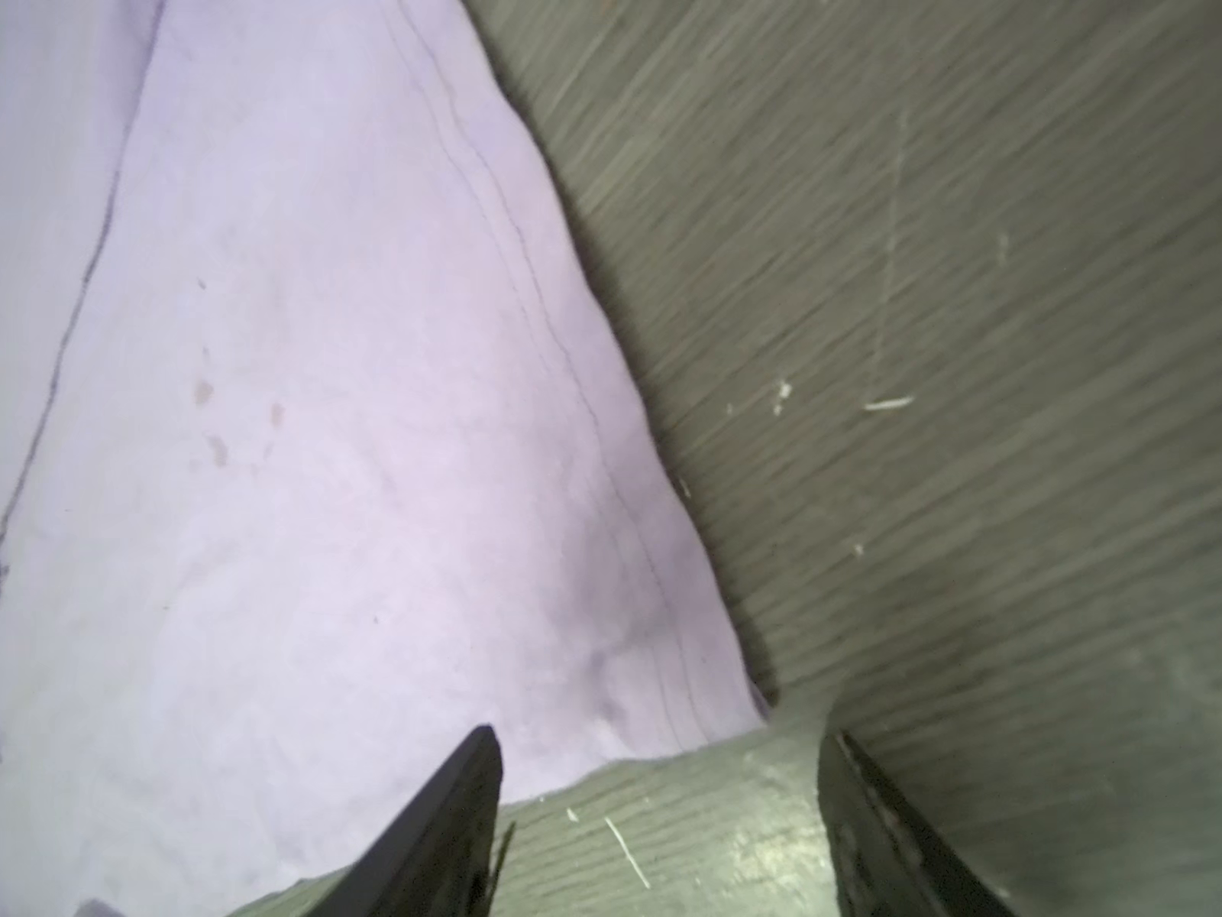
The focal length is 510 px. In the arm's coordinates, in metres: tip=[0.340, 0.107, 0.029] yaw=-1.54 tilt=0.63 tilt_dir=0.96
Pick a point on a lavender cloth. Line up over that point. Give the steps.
Lavender cloth: pixel (351, 539)
Going straight down, the gripper lands at: (693, 713)
Error right in the picture ≈ -0.108 m
Error up in the picture ≈ 0.022 m
Picture right, in the arm's axes = (cos(yaw), sin(yaw)) = (cos(-1.54), sin(-1.54)) = (0.031, -1.000)
Picture up, in the arm's axes = (-sin(yaw), cos(yaw)) = (1.000, 0.031)
Move = error right × picture right + error up × picture up = -0.108 × (0.031, -1.000) + 0.022 × (1.000, 0.031) = (0.019, 0.109) m
Goal = tip + move = (0.340, 0.107) + (0.019, 0.109) = (0.359, 0.216) m
Length of the move = √(0.019² + 0.109²) = 0.111 m
Lined up before moving (within 0.02 m)? 0.111 ≥ 0.02, so no
